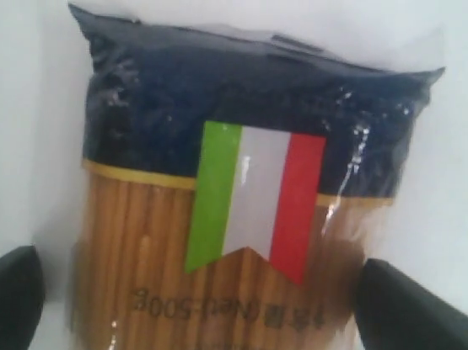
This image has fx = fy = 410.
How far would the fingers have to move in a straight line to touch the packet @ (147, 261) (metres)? 0.030 metres
